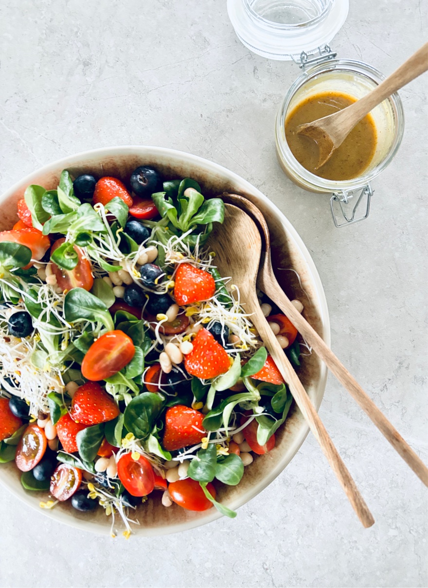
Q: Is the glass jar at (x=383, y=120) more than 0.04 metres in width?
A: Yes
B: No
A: A
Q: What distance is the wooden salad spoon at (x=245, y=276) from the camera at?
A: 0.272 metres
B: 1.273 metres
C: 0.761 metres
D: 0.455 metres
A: D
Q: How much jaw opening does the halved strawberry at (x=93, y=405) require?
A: 0.030 metres.
